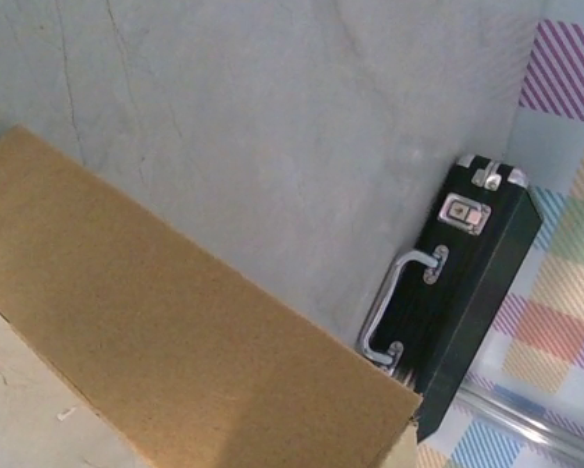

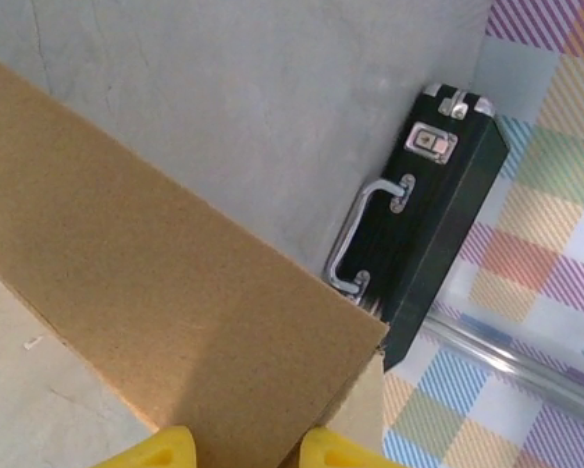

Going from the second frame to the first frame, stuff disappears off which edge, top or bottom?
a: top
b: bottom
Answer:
b: bottom
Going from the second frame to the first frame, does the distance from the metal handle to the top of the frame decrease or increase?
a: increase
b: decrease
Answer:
a: increase
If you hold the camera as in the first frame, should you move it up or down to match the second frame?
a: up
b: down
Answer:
b: down
